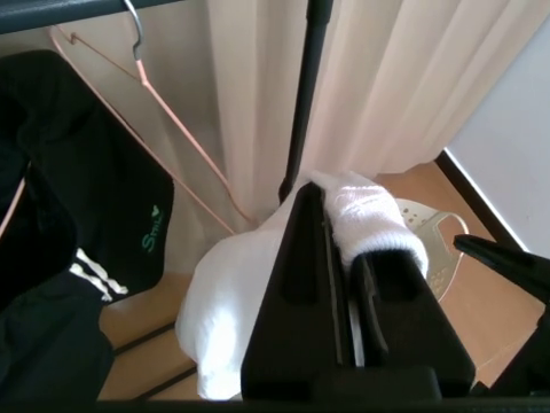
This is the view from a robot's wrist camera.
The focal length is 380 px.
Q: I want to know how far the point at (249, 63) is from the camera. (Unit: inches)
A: around 28.8 inches
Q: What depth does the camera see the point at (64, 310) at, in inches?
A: around 18.4 inches
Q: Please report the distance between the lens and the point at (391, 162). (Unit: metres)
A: around 1.478 metres
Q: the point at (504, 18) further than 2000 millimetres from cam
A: nope
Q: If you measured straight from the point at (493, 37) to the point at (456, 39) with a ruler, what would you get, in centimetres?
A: around 15.5 centimetres
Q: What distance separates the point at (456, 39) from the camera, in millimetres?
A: around 912 millimetres
